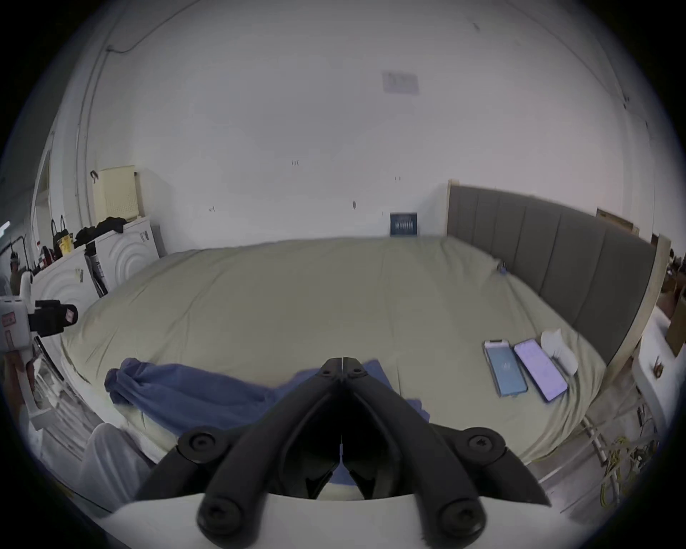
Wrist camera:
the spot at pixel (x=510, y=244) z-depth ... 22.4 inches
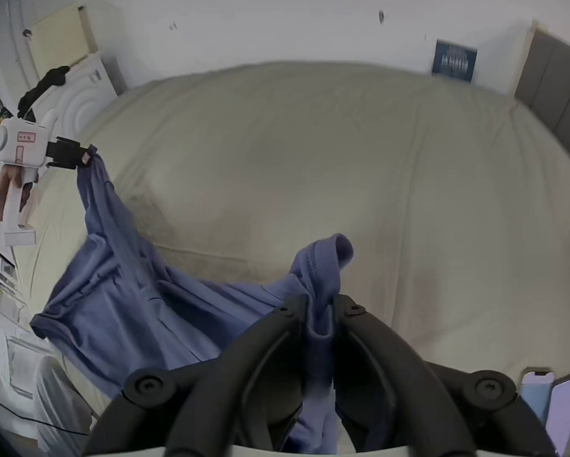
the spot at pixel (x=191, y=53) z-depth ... 33.9 inches
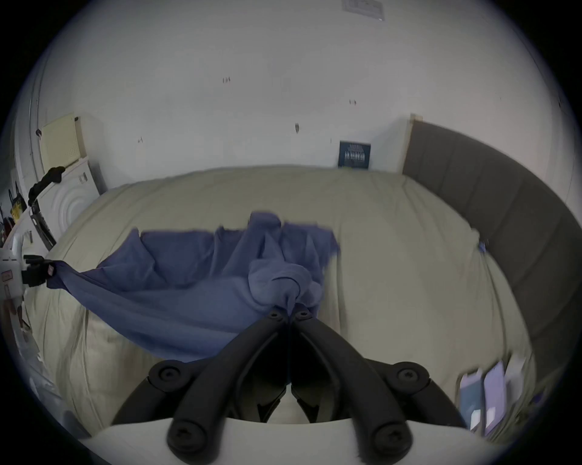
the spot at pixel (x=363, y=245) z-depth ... 13.8 inches
